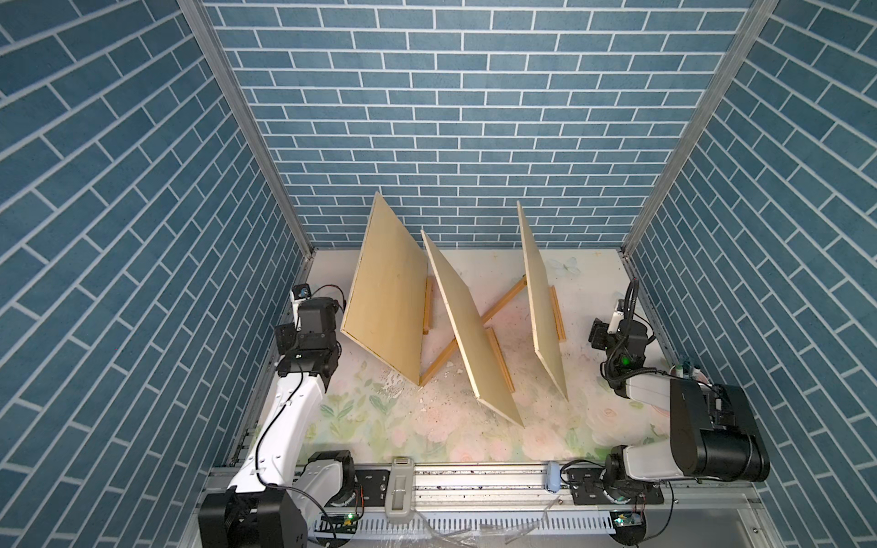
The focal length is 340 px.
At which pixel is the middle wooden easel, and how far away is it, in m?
(426, 326), 0.966 m
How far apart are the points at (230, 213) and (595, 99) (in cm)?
97.7
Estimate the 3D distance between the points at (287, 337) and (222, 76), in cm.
64.2
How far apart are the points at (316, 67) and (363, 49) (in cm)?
12.5
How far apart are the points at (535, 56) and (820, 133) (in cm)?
56.9
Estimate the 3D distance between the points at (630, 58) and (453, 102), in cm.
43.2
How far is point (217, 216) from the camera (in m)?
0.794
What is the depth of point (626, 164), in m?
1.014
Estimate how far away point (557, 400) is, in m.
0.886
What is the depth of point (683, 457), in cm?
46.4
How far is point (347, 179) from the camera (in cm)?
104.9
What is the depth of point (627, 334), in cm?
70.8
